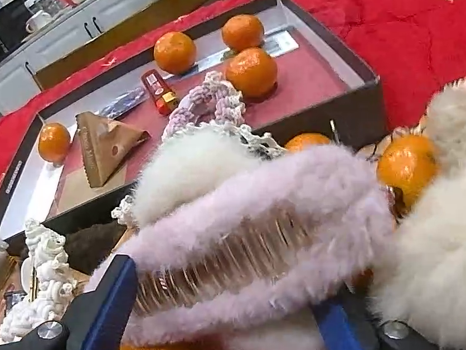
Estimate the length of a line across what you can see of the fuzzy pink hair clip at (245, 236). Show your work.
Physical span ~ 4.6 cm
Opposite edges: (226, 176), (272, 319)
Span in pixels = sqrt((272 - 226)**2 + (319 - 176)**2) = 150 px
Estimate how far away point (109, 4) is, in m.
1.51
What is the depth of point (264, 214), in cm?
9.1
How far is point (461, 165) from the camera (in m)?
0.08
